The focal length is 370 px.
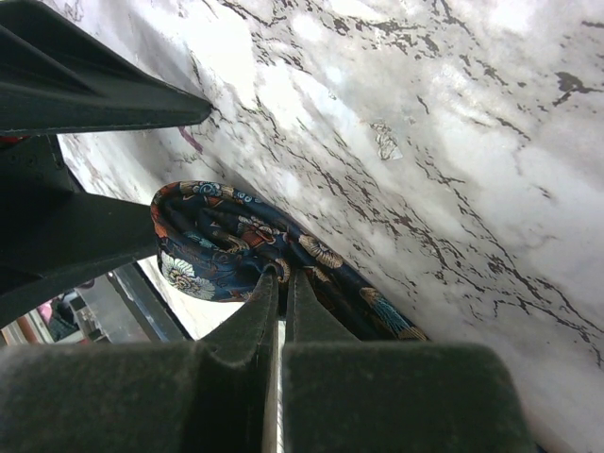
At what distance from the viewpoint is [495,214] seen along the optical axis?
8.7 centimetres

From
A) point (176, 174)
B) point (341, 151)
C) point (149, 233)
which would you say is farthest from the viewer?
point (176, 174)

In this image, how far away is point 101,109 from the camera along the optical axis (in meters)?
0.125

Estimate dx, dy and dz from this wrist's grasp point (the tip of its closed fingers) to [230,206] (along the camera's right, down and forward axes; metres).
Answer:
(-0.024, -0.029, 0.003)

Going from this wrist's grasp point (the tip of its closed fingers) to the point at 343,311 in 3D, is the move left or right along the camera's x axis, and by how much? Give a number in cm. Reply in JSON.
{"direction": "right", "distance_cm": 2.0}

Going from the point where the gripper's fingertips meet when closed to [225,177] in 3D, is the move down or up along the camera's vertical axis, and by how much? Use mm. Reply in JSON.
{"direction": "up", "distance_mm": 43}

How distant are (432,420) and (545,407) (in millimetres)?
95

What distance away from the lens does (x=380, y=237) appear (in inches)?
4.58

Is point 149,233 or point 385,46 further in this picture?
point 149,233

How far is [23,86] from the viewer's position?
123 mm

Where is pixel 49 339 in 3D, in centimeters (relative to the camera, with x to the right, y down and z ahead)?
(-125.3, 54.5, 179.9)

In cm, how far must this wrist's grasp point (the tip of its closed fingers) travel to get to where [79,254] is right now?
9.7

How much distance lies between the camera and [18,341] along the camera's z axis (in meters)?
1.781

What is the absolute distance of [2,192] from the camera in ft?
0.519

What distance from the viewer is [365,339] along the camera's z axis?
127 millimetres

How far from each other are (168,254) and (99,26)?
14.0 cm

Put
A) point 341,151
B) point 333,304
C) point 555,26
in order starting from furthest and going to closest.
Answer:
point 333,304, point 341,151, point 555,26

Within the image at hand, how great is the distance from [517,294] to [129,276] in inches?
15.42

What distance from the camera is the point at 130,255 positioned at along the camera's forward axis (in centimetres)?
17.3

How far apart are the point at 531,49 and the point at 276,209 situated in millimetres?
100

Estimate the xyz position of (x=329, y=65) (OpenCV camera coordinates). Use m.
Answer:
(0.007, -0.045, 0.102)

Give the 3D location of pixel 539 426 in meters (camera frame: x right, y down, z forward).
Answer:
(0.066, 0.056, 0.104)

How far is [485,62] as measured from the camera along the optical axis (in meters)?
0.075

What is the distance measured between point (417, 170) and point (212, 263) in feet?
0.263

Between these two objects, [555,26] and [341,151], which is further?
[341,151]

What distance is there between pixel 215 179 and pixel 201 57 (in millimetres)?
54

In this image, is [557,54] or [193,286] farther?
[193,286]
